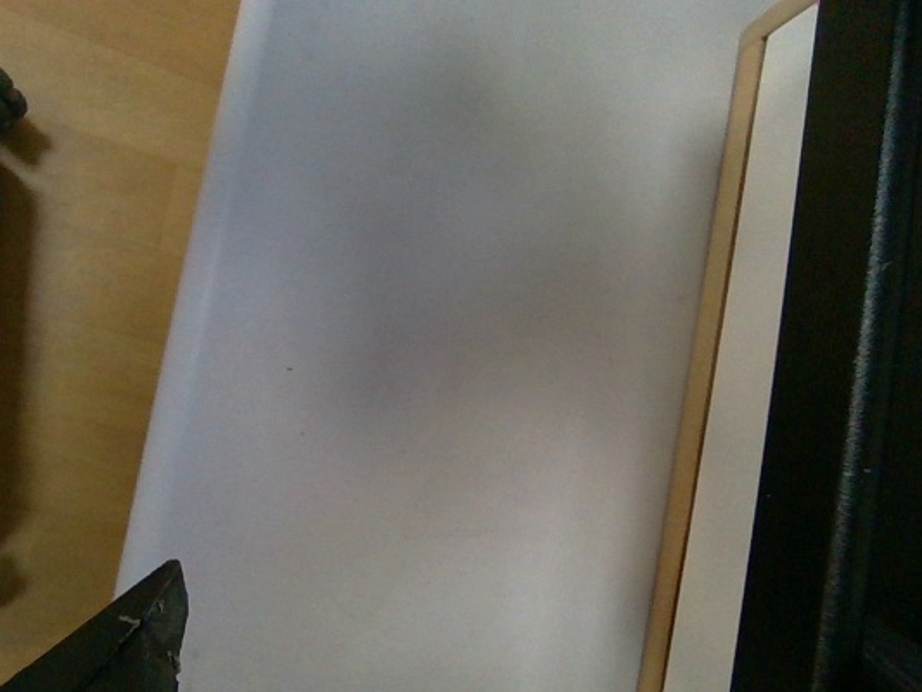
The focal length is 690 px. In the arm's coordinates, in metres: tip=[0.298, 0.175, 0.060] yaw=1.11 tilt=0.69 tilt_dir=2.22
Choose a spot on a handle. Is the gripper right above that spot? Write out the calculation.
Handle: at (858, 417)
Where the gripper would land: (281, 522)
Error right in the picture ~ 0.038 m
Error up in the picture ~ 0.023 m
Picture right, in the arm's axes = (cos(yaw), sin(yaw)) = (cos(1.11), sin(1.11)) = (0.445, 0.896)
Picture up, in the arm's axes = (-sin(yaw), cos(yaw)) = (-0.896, 0.445)
Move = error right * picture right + error up * picture up = 0.038 * (0.445, 0.896) + 0.023 * (-0.896, 0.445) = (-0.004, 0.044) m
Target = tip + move = (0.298, 0.175) + (-0.004, 0.044) = (0.294, 0.219) m
Distance to move = sqrt((-0.004)**2 + 0.044**2) = 0.044 m
Lined up (within 0.02 m)? 0.044 >= 0.02, so no
